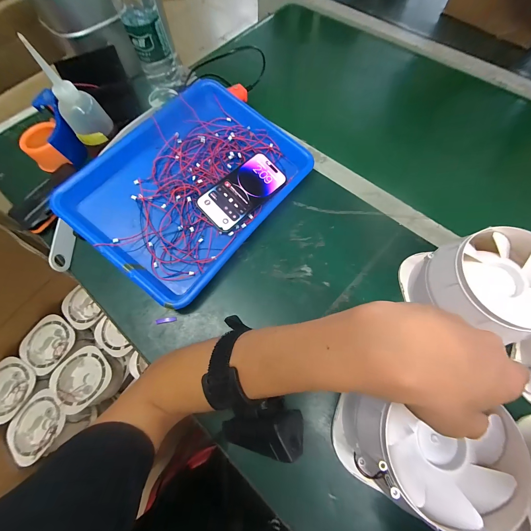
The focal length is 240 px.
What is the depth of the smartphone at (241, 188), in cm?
39.3
